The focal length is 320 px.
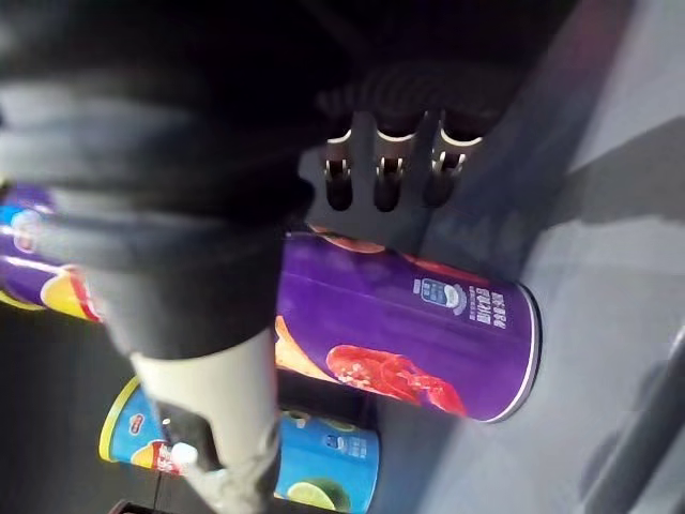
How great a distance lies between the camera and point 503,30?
0.056 meters

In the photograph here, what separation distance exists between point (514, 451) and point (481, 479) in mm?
27

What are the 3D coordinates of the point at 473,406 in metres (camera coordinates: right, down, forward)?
(0.056, 0.054, 0.130)

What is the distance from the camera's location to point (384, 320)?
0.121 m

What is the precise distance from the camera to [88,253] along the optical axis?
5.0 centimetres

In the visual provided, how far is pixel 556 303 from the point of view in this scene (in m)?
0.123

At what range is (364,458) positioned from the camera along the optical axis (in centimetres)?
26.7

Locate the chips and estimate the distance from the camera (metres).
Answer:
(408, 343), 0.122 metres

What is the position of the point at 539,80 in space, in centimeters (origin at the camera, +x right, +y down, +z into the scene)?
(10.2, -9.4, 16.0)

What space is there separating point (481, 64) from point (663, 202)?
0.249 feet

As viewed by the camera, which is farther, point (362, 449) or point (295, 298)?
point (362, 449)

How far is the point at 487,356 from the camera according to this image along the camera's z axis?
0.123 meters

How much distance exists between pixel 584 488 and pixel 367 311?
8.7cm

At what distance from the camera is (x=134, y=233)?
4.9cm

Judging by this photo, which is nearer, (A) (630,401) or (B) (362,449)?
(A) (630,401)

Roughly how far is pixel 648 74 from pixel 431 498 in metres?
0.216

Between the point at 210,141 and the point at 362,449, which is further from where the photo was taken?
the point at 362,449

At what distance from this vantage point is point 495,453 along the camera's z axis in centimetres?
14.0

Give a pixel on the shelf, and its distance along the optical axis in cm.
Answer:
[599,213], 11.3 cm
